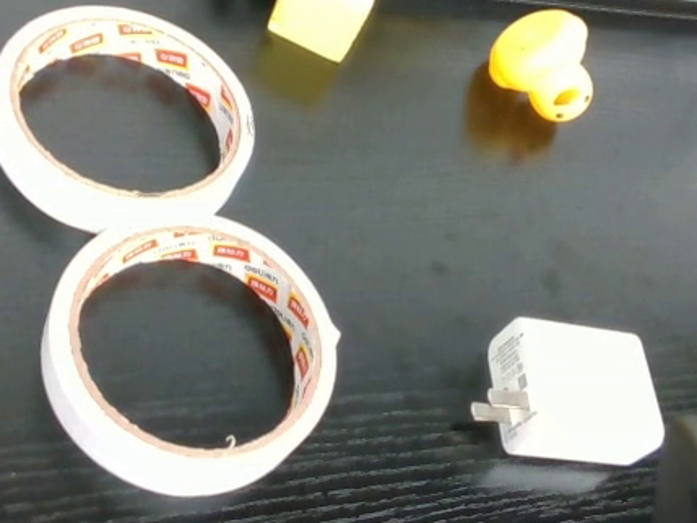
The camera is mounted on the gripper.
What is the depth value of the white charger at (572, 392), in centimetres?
Roughly 36.2 centimetres.

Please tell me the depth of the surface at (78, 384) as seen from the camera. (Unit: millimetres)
Roughly 306 millimetres.

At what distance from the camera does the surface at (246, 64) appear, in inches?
Roughly 17.1 inches.

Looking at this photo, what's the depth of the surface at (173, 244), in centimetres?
Roughly 35.2 centimetres.

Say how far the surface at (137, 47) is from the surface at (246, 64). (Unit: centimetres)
Roughly 5.3 centimetres.

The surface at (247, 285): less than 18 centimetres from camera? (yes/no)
No.

